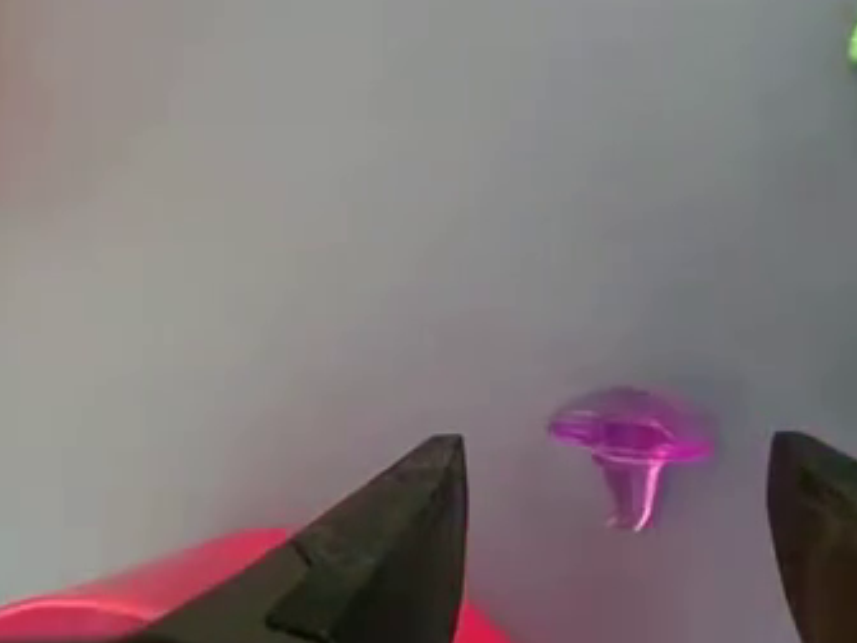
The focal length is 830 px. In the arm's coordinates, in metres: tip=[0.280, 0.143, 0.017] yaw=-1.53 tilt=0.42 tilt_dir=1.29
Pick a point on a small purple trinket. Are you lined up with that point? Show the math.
Small purple trinket: pixel (638, 432)
Going straight down, the gripper lands at: (661, 428)
Offset right in the image ≈ -0.004 m
Offset up in the image ≈ -0.001 m
Image right, in the arm's axes = (cos(yaw), sin(yaw)) = (cos(-1.53), sin(-1.53)) = (0.041, -0.999)
Image up, in the arm's axes = (-sin(yaw), cos(yaw)) = (0.999, 0.041)
Move = offset right * image right + offset up * image up = -0.004 * (0.041, -0.999) + (-0.001) * (0.999, 0.041) = (-0.001, 0.004) m
Target = tip + move = (0.280, 0.143) + (-0.001, 0.004) = (0.279, 0.147) m
Distance to move = sqrt((-0.001)^2 + 0.004^2) = 0.004 m
Lined up (within 0.02 m)? 0.004 < 0.02, so yes
